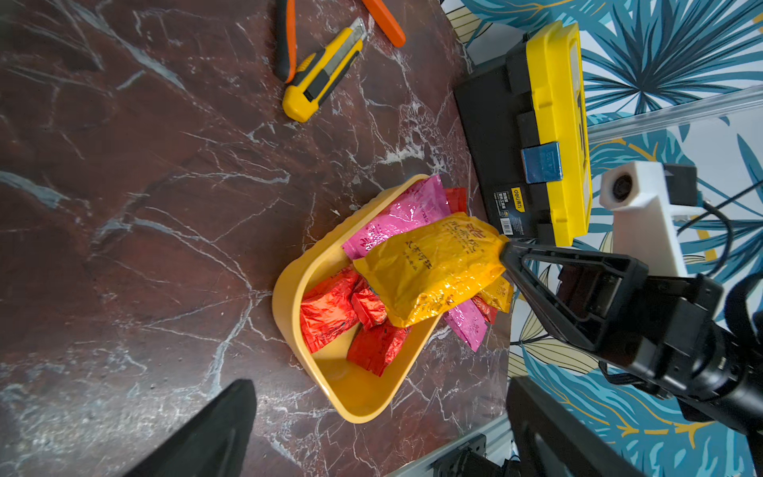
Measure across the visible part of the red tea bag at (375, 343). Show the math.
Physical size ≈ 5.0 cm
Opposite edges: (357, 334), (397, 354)
Size in pixels = √((397 − 357)² + (354 − 334)²) = 45 px
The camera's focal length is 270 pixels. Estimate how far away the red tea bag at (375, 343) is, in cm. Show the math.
Depth = focal length × physical size / size in pixels = 270 × 5.0 / 45 = 30.0 cm
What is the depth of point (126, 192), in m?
0.18
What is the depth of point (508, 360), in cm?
71.1
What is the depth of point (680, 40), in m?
0.51
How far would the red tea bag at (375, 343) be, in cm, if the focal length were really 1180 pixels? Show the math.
Depth = focal length × physical size / size in pixels = 1180 × 5.0 / 45 = 131.1 cm
